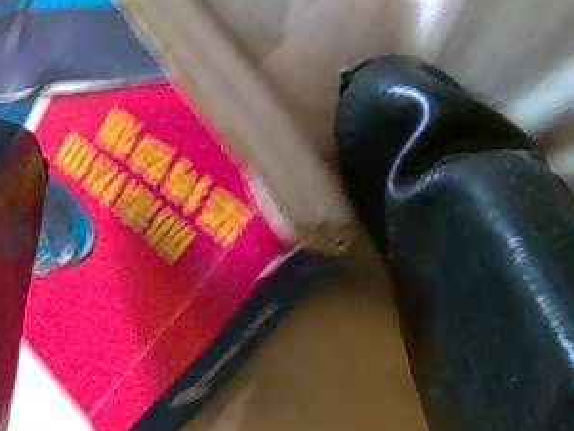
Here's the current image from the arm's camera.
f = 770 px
how far is the surface at column 94, row 121 from the surface at column 559, row 100 in real life
I need it in centimeters. A rough figure will do. Leave out the unit.
6
In this picture, how far from the camera is the surface at column 521, row 252 (centimeters)? A rough figure will do. Leave out the unit.
7
Does the surface at column 430, row 386 fall at a range of less than 10 cm from the camera? (Y/N)
Y
ok so the surface at column 151, row 420 and the surface at column 473, row 14, which one is further away from the camera in this shot
surface at column 151, row 420
Tell me which of the surface at column 559, row 100 and the surface at column 113, row 372 sits nearer to the lens.
surface at column 559, row 100
Tell me the distance from the viewpoint to the surface at column 94, row 121. I need it in centimeters. A rough figure will do. Leave out the unit.
11
